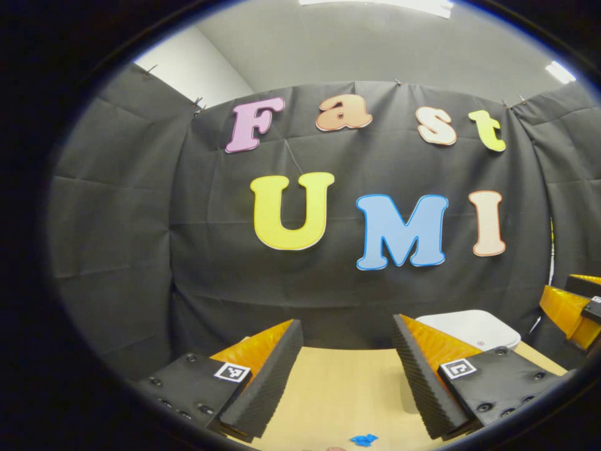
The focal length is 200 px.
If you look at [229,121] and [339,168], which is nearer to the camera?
[339,168]

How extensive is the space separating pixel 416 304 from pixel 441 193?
54.8cm

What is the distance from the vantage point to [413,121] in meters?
0.710

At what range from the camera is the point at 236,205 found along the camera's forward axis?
866mm

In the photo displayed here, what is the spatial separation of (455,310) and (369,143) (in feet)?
3.049

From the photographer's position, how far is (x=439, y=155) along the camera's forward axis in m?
0.682

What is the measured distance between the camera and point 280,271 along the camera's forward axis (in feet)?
2.626

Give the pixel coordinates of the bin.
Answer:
(471, 329)

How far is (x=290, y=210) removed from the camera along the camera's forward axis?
2.679 ft

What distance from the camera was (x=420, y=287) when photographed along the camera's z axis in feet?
2.193

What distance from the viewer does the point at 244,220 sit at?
852mm

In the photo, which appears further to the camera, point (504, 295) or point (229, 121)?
point (229, 121)

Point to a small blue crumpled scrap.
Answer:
(364, 440)

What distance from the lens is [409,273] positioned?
684 millimetres

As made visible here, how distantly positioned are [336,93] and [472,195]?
0.878 meters

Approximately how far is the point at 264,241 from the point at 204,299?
0.495 metres

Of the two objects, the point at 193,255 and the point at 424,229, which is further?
the point at 193,255

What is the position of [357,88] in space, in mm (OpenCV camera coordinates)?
(253, -835, 802)

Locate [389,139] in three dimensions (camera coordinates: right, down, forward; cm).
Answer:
(36.6, -43.1, 73.7)
